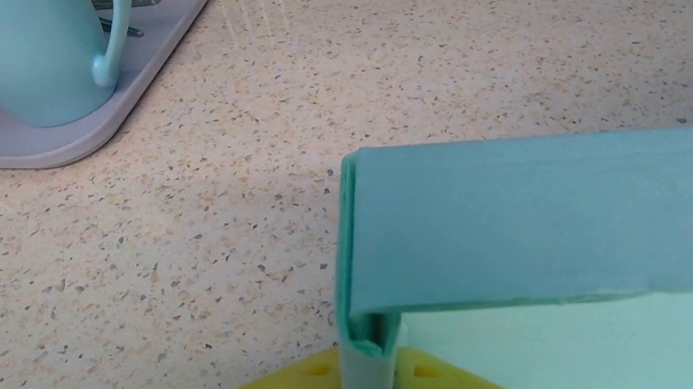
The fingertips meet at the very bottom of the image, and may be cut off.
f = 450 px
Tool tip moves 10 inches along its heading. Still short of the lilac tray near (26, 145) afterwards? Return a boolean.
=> False
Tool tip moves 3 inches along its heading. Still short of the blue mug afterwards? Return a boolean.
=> True
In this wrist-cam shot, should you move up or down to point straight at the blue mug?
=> Up.
